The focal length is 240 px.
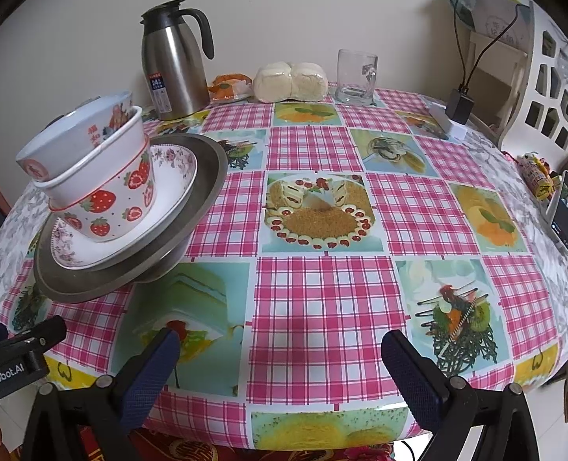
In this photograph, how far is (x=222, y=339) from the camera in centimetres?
16.3

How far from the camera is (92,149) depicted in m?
0.120

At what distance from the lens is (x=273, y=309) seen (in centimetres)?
18.1

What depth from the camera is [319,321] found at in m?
0.172

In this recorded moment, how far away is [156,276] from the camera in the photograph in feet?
0.638

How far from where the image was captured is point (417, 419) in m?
0.058

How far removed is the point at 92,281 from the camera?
0.430ft

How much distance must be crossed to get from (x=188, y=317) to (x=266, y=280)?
7.2 cm

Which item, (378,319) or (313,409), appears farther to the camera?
(378,319)

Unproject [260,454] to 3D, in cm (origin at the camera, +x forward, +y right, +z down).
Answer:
(18.8, -2.6, 25.6)

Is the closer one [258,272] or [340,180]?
[258,272]

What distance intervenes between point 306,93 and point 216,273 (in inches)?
15.76

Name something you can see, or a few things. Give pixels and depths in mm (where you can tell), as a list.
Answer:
- grey metal plate (203,178): 203 mm
- snack packet (229,88): 436 mm
- red character (93,135): 115 mm
- steel thermos jug (174,60)
- strawberry bowl (117,202): 156 mm
- glass mug (355,76)

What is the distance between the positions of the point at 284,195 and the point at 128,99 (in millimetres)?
183

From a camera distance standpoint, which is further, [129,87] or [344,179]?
[129,87]

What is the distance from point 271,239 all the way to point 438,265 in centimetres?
16.5

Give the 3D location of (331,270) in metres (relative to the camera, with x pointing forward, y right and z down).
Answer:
(0.202, 0.041, 0.034)

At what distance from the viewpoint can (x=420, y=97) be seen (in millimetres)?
493
